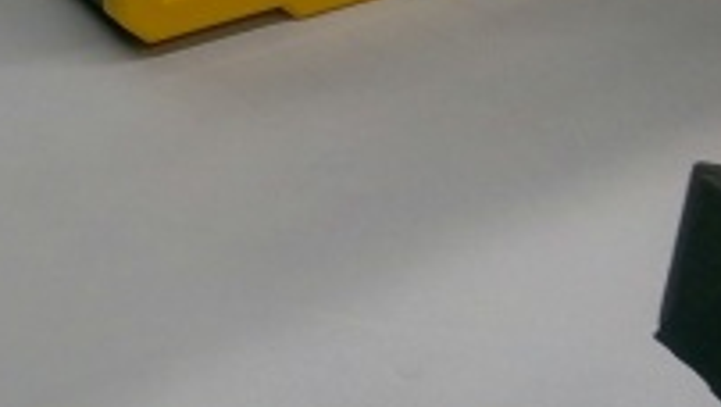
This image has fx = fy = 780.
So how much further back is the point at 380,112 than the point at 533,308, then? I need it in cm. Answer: Roughly 6.3cm farther from the camera.
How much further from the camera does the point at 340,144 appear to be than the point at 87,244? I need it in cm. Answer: Estimated 4.8cm.
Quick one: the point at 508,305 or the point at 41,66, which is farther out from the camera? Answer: The point at 41,66 is more distant.
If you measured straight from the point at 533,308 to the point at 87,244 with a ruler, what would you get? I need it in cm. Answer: The distance is about 11.6cm.
